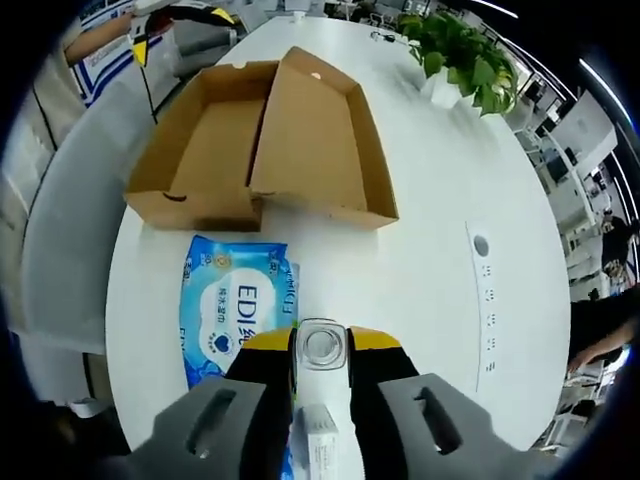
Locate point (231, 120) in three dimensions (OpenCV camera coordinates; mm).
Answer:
(-161, -208, 312)

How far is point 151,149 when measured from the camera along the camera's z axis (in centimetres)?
18.6

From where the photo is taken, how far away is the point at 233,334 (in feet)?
0.55

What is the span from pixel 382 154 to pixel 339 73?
20.5 cm

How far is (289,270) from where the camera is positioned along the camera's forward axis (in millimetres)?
199

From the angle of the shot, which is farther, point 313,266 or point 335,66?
point 335,66

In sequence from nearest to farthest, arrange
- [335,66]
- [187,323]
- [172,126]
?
1. [187,323]
2. [172,126]
3. [335,66]

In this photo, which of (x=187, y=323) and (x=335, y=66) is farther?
(x=335, y=66)

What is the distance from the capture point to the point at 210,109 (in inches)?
12.64

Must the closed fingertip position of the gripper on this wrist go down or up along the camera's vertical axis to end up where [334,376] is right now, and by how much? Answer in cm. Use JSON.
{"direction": "down", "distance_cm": 10.0}

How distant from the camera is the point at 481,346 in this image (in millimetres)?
221

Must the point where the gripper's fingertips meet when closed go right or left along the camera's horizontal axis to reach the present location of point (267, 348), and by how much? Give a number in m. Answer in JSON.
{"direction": "left", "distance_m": 0.036}

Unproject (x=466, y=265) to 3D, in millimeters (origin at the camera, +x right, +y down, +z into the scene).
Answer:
(225, 45, 268)

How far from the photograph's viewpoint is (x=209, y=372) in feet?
0.48

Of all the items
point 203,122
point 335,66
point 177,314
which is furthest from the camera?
point 335,66

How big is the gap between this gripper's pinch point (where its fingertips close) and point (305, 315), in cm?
10.1

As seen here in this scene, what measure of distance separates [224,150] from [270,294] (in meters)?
0.23

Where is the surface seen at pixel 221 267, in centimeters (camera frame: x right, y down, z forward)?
(-9.8, 3.0, 18.9)

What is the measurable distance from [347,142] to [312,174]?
0.11 m

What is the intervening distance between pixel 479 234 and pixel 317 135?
31.3cm

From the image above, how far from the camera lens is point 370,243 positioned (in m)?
0.26

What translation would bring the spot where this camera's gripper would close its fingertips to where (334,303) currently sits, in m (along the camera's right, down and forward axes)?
(0.004, 0.020, 0.100)

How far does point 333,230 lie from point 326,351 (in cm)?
17.4

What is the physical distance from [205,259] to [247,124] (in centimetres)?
24.9

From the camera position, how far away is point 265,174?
0.18 metres

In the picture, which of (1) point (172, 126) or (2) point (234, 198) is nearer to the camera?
(2) point (234, 198)

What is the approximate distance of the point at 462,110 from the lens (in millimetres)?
477
